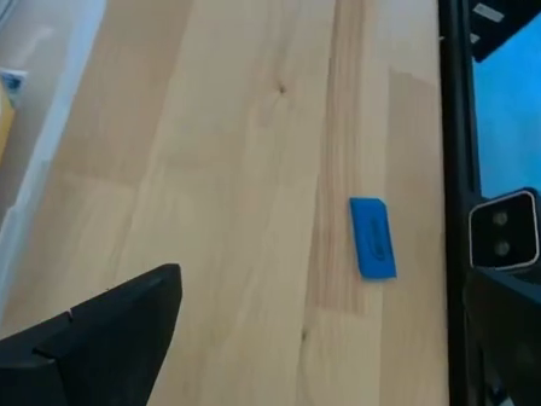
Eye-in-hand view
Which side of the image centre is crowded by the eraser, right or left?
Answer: right
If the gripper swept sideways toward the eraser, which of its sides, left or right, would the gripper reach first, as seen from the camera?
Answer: left
